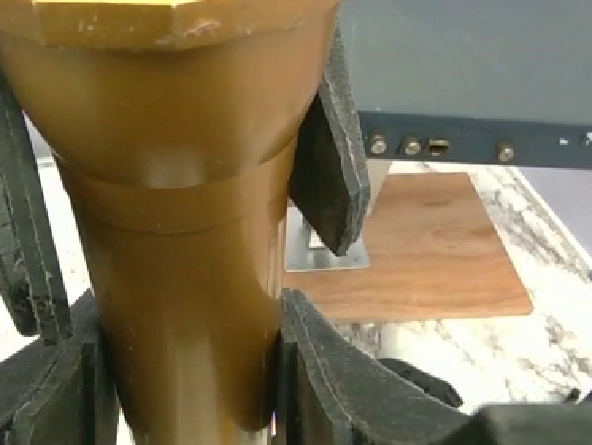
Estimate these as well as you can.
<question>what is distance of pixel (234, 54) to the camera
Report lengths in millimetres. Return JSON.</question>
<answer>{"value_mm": 69}</answer>
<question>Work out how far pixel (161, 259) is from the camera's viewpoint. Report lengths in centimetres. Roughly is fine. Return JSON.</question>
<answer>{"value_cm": 9}</answer>
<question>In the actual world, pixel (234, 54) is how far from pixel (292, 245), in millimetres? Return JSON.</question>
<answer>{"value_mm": 661}</answer>
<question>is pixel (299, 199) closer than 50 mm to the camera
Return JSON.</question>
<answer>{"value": false}</answer>
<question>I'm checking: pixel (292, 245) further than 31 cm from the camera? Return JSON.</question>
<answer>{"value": true}</answer>
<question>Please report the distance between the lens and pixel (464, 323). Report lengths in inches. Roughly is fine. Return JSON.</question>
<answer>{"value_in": 28}</answer>
